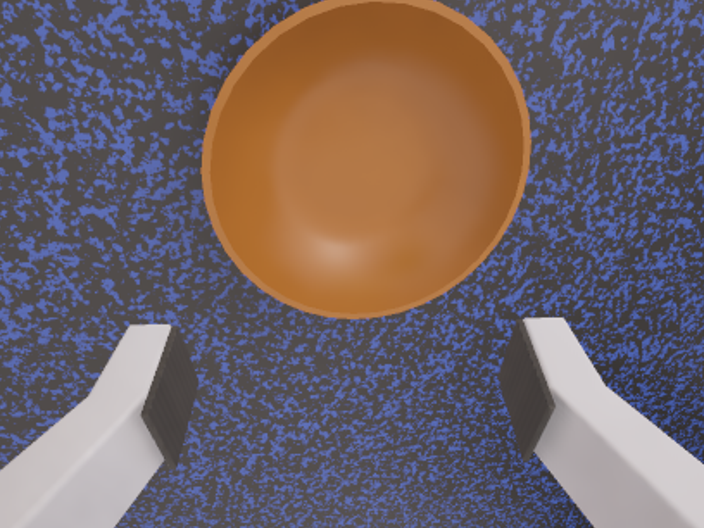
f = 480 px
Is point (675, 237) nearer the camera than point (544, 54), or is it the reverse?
Of point (675, 237) and point (544, 54), the shallower in depth is point (544, 54).
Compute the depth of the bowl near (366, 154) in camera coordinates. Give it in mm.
The bowl near (366, 154) lies at roughly 212 mm from the camera.
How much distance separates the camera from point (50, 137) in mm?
Looking through the camera, point (50, 137) is about 191 mm away.
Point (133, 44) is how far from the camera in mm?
The z-distance from the camera to point (133, 44) is 180 mm.
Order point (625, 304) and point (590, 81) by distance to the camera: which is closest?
Measured from the camera, the closer of point (625, 304) and point (590, 81) is point (590, 81).
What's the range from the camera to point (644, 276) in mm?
In camera coordinates, point (644, 276) has a depth of 284 mm.
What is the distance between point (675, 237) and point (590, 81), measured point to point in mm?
The straight-line distance between point (675, 237) and point (590, 81) is 116 mm.
